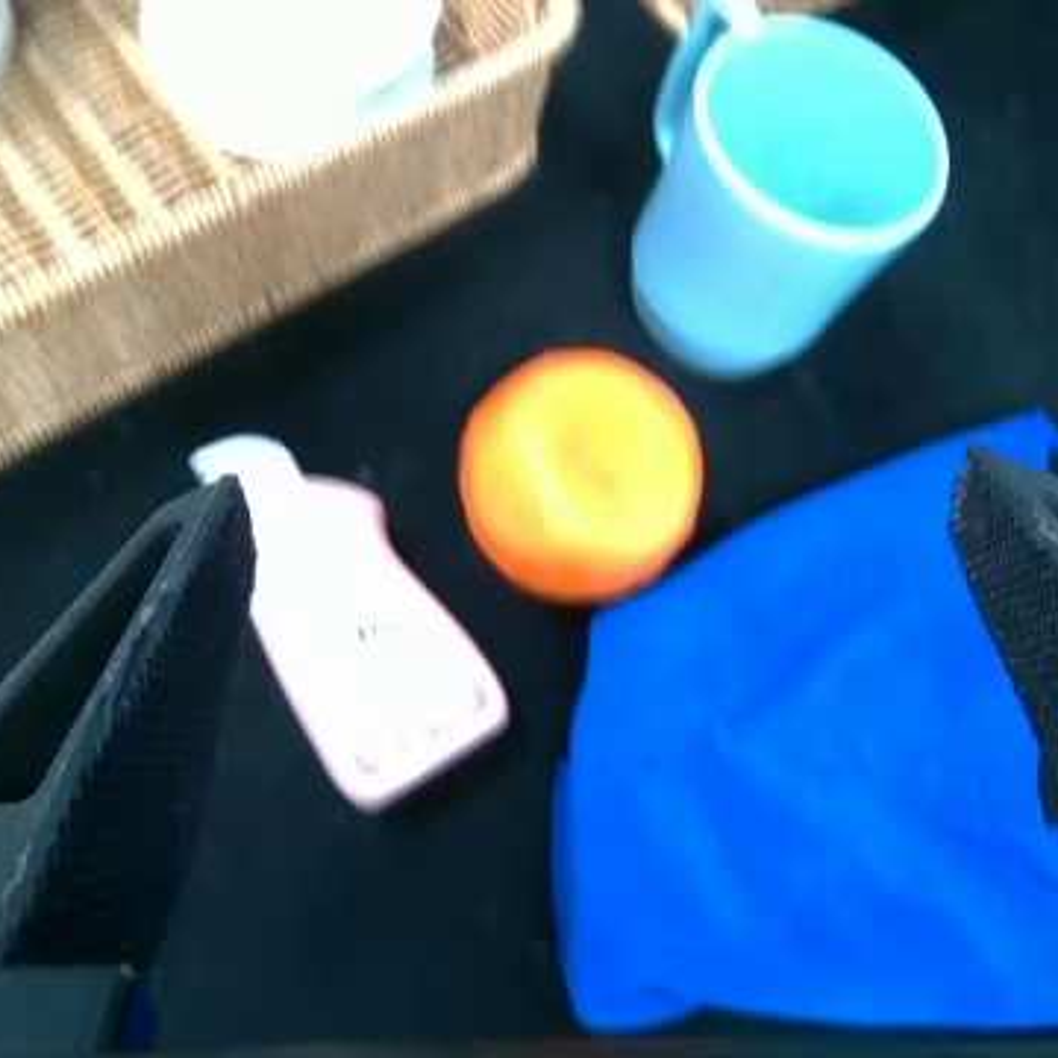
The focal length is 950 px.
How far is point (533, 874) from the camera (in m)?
0.277
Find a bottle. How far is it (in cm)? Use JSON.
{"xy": [362, 636], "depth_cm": 26.5}
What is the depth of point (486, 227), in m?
0.351
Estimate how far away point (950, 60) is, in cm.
42.9
